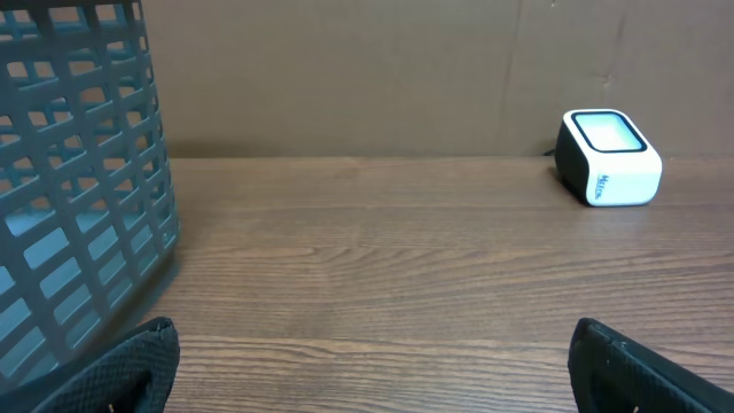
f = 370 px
Q1. Distance of the grey plastic basket near (70, 172) from the lens?
Options: 145 millimetres | 227 millimetres
A1. 227 millimetres

Q2. Is the target, the grey plastic basket near (70, 172), left or right of where the fingers are?
Options: left | right
A2. left

